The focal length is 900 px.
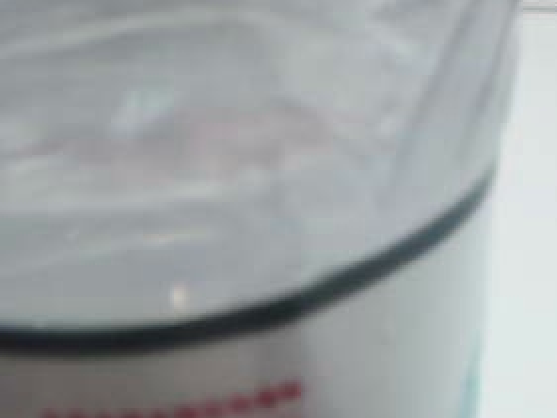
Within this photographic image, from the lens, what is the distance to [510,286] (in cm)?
27.0

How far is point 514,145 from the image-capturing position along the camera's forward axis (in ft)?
1.131

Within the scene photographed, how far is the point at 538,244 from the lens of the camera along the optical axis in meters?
0.289

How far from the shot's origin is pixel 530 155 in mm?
337
